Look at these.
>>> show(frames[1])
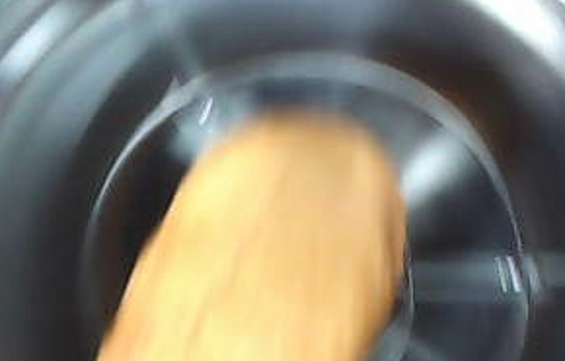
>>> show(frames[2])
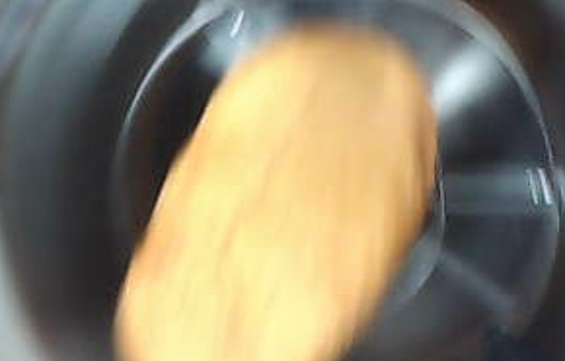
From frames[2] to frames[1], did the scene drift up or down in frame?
down
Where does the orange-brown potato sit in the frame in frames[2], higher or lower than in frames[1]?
higher
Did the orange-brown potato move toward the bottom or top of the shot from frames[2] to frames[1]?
bottom
